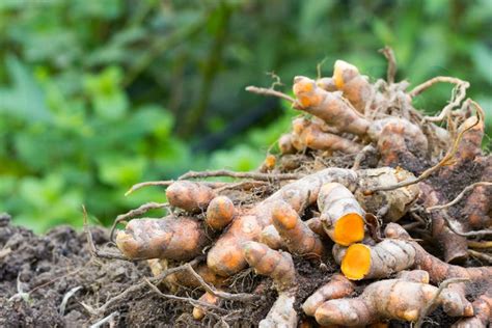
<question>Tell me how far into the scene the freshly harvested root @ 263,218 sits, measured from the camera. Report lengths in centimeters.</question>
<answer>70.9</answer>
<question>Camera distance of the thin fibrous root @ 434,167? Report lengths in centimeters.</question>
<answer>69.4</answer>
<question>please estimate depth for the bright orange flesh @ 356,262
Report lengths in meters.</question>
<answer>0.665</answer>
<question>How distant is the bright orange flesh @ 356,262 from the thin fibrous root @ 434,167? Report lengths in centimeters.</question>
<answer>7.5</answer>
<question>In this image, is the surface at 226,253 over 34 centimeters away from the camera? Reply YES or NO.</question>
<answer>YES</answer>
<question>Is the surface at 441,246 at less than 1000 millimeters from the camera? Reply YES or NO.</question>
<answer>YES</answer>
